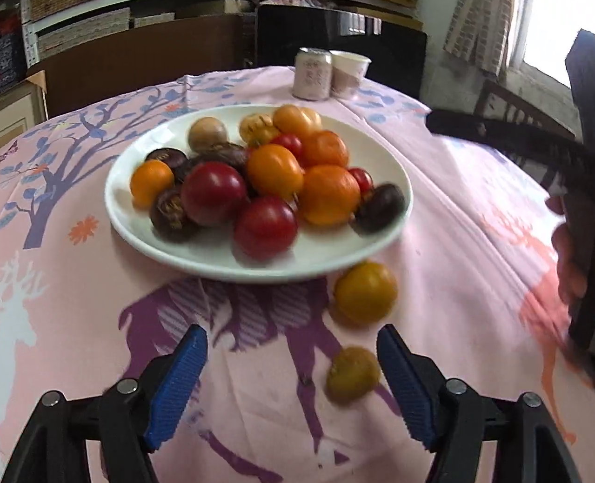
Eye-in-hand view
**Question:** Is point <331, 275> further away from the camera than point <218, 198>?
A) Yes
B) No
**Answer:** A) Yes

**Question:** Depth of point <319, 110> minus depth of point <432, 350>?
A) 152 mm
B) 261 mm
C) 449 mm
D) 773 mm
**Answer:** B) 261 mm

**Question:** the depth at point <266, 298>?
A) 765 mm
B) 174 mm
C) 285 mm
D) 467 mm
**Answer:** B) 174 mm

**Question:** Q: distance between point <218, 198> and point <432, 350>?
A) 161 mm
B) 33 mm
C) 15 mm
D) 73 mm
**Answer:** A) 161 mm

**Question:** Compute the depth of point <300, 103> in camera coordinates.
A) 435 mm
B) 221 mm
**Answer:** A) 435 mm

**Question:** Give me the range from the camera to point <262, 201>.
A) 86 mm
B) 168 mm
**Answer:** B) 168 mm

